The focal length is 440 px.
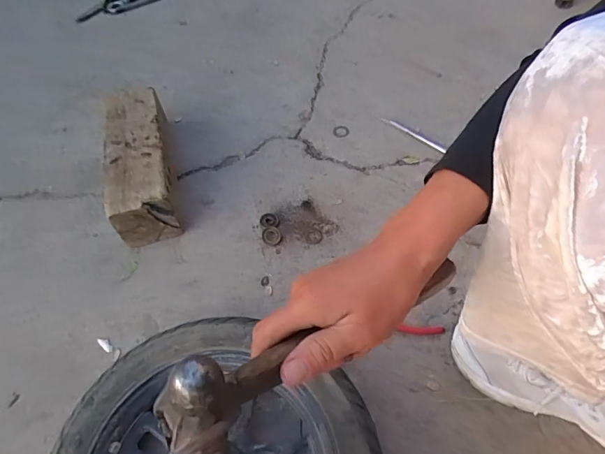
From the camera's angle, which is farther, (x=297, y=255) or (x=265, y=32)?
(x=265, y=32)

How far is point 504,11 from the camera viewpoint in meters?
1.017

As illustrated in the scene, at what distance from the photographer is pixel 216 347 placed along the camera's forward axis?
519 mm

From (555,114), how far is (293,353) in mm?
198

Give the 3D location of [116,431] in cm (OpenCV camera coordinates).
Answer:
(-20.7, 22.8, 48.9)

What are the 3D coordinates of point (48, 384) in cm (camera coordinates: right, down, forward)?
(-32.8, 20.4, 56.7)

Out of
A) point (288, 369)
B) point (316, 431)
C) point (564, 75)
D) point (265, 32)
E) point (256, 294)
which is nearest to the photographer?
point (564, 75)

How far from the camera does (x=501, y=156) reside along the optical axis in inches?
10.97

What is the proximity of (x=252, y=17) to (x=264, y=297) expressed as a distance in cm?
66.7

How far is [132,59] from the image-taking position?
0.849m

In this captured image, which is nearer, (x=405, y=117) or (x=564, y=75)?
(x=564, y=75)

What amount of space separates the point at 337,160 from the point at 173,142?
284 millimetres

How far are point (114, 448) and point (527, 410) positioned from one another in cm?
47.4

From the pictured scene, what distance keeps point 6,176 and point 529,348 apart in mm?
819

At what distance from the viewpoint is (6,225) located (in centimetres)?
69.2

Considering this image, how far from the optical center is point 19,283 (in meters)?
0.631

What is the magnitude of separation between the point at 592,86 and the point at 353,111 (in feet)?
2.086

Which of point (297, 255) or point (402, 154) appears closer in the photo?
point (297, 255)

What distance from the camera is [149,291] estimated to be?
622 millimetres

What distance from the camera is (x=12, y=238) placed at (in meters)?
0.676

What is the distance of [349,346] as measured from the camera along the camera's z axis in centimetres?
27.8

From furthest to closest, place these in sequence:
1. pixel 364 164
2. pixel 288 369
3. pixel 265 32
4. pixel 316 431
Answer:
pixel 265 32 → pixel 364 164 → pixel 316 431 → pixel 288 369

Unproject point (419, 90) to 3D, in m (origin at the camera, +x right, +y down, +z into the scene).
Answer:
(0.226, -0.264, 0.848)
